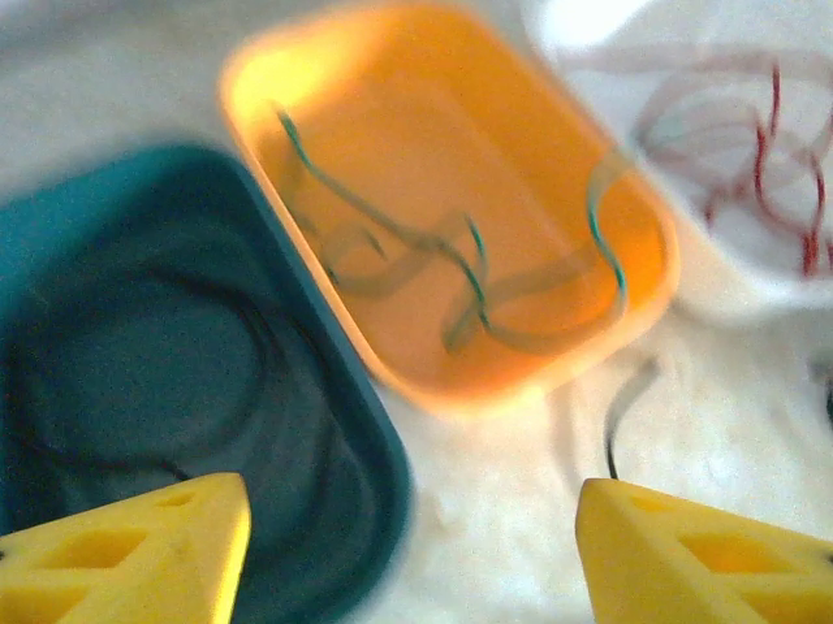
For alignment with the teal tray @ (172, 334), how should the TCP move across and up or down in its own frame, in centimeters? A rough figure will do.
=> The alignment correction needed for the teal tray @ (172, 334) in the end effector's frame is 13 centimeters to the left and 6 centimeters down.
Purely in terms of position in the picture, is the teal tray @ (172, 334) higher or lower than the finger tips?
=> The teal tray @ (172, 334) is higher in the picture.
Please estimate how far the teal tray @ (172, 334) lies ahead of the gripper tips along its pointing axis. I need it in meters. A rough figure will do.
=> The remaining forward travel before the fingers are even with the teal tray @ (172, 334) is 0.18 meters.
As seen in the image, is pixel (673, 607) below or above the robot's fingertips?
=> In the image, pixel (673, 607) is below the robot's fingertips.
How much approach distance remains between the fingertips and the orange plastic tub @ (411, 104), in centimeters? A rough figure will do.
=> The forward distance from the fingertips along the tool axis to the orange plastic tub @ (411, 104) is 31 centimeters.
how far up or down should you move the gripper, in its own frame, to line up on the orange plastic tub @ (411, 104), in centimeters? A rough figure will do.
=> The up/down offset of the orange plastic tub @ (411, 104) from the tool axis, in the tool frame, is 5 centimeters up.
